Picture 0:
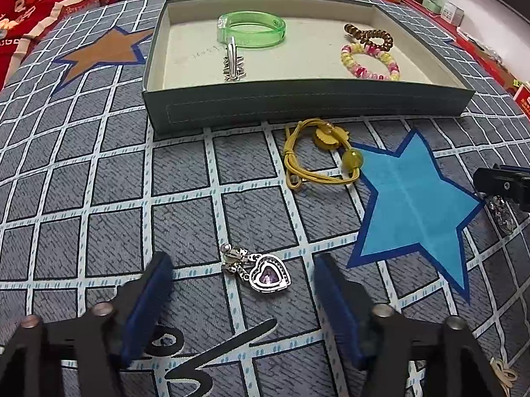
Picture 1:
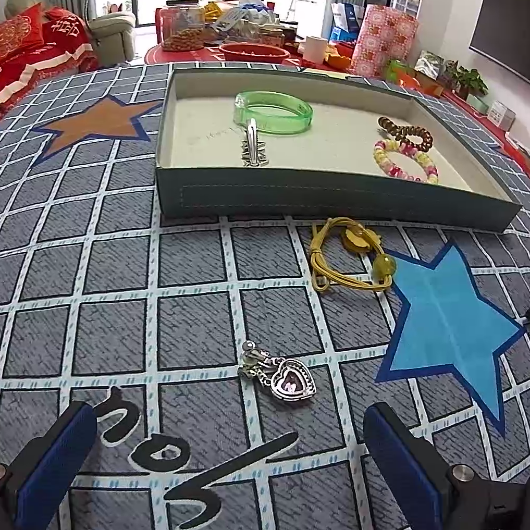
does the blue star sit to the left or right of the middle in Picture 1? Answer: right
